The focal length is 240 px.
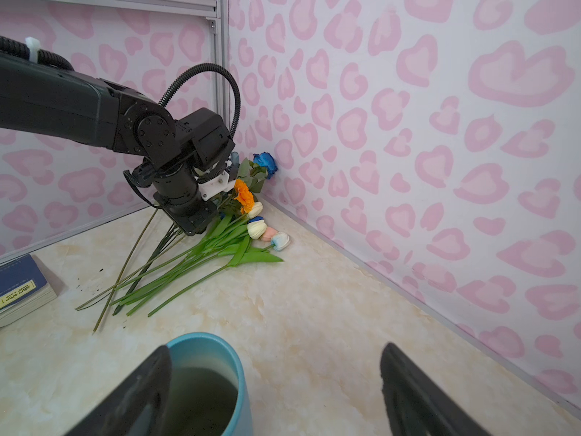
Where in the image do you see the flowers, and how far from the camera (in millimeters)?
(230, 242), 524 millimeters

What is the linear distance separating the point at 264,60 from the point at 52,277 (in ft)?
1.964

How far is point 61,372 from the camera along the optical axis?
1.033ft

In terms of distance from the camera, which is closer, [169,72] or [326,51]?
[326,51]

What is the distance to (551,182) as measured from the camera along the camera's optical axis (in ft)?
1.131

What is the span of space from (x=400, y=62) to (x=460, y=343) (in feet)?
1.506

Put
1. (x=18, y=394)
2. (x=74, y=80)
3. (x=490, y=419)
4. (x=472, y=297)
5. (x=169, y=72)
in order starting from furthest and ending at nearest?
(x=169, y=72), (x=472, y=297), (x=490, y=419), (x=18, y=394), (x=74, y=80)

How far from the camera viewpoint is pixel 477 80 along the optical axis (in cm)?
35.6

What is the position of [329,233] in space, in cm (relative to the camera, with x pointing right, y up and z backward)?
(9.6, -3.9, -63.0)

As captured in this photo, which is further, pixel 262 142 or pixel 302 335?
pixel 262 142

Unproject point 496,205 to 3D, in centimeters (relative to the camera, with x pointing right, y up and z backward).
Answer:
(31.0, 1.8, -39.1)

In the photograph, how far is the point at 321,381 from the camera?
36.5cm

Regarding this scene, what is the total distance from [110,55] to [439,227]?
0.713 m

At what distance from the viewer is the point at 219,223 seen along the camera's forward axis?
1.717ft

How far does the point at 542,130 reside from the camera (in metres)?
0.334

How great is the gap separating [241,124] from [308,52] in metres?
0.279

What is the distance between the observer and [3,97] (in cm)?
17.5

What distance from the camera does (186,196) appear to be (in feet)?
1.181
